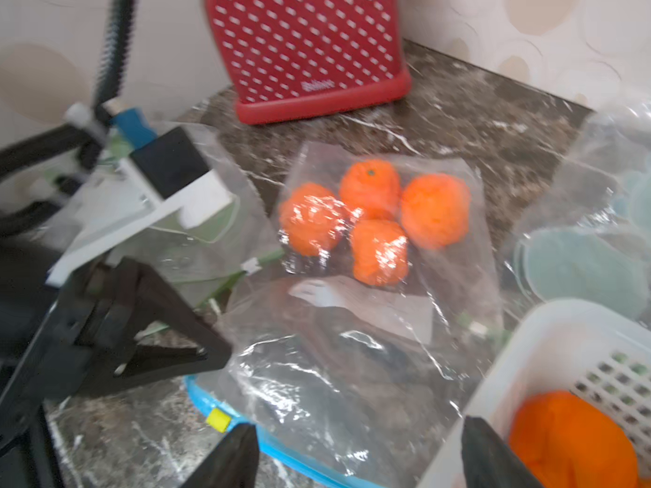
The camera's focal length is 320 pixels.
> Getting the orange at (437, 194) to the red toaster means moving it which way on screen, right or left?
left
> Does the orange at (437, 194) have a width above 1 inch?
yes
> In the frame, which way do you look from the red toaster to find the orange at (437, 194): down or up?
down
